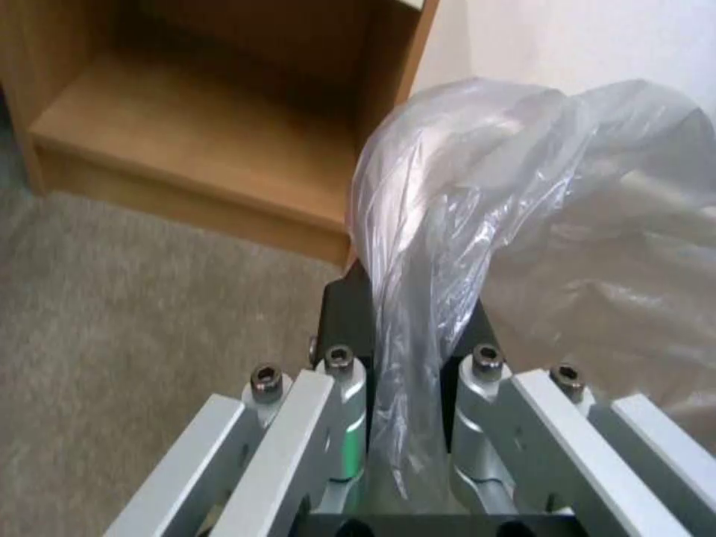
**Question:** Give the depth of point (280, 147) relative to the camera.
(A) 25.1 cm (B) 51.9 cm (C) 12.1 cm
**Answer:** (B)

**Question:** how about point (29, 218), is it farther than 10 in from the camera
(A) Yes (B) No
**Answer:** (A)

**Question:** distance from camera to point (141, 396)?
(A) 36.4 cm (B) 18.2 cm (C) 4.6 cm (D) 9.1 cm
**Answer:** (A)

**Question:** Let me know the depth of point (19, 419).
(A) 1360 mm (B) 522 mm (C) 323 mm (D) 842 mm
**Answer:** (C)

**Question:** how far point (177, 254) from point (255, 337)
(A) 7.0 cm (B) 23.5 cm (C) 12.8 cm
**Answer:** (C)

